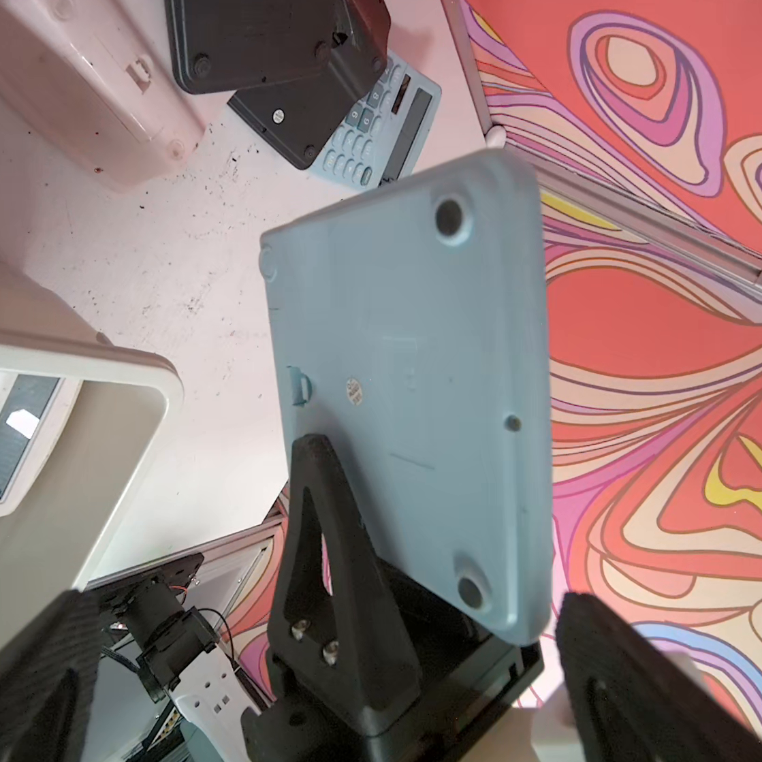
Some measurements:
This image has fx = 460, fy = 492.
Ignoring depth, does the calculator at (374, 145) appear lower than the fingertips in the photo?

no

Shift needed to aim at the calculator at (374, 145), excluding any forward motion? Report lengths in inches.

right 0.9 inches, then up 2.5 inches

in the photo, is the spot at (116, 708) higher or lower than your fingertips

lower

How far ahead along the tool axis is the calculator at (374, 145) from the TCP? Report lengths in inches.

17.3 inches

